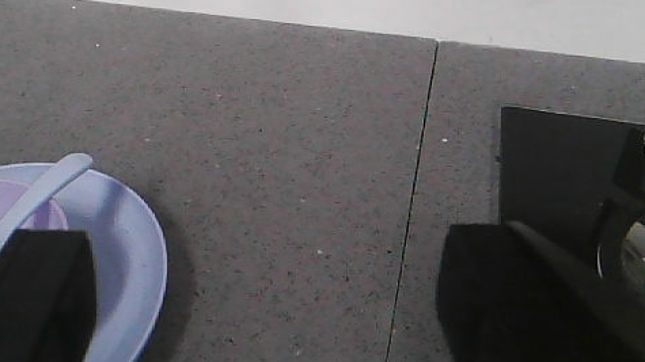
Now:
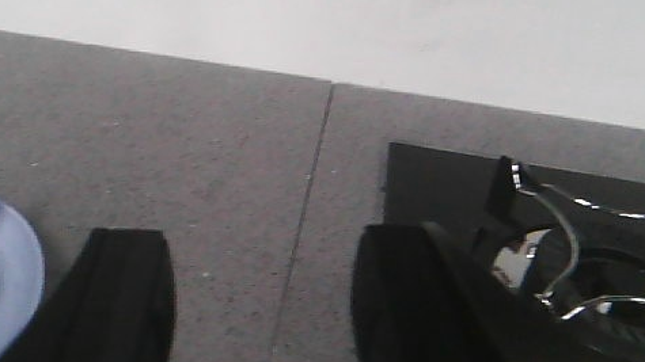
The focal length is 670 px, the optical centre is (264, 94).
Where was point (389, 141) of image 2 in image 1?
[501, 105]
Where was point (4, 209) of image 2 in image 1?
[124, 189]
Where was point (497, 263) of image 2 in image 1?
[629, 237]
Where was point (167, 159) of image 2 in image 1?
[273, 131]
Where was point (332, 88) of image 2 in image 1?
[436, 48]
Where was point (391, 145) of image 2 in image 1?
[505, 110]
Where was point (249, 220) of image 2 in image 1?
[359, 194]
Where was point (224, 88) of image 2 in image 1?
[325, 53]
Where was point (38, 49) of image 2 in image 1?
[139, 19]
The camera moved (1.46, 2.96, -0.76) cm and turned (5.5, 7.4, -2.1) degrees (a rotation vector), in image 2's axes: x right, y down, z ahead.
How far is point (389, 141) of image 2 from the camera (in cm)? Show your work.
In image 1: (501, 105)
Lens distortion: small
With the camera's turn undone = (501, 105) rotated by (-5.5, -7.4, 2.1) degrees = (407, 175)
Shift in y = 175 - 141 = 34 px
Pixels from centre = 175 - 94 = 81 px
Depth = (focal length * move down - pixels from centre * move ahead) / shift = (670 * 2.96 - 81 * (-0.76)) / 34 = (1983.2 - (-61.56)) / 34 = 2044.76 / 34 = 60.1 cm
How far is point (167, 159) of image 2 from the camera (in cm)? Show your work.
In image 1: (273, 131)
Lens distortion: small
With the camera's turn undone = (273, 131) rotated by (-5.5, -7.4, 2.1) degrees = (183, 195)
Shift in y = 195 - 159 = 36 px
Pixels from centre = 195 - 94 = 101 px
Depth = (focal length * move down - pixels from centre * move ahead) / shift = (670 * 2.96 - 101 * (-0.76)) / 36 = (1983.2 - (-76.76)) / 36 = 2059.96 / 36 = 57.2 cm
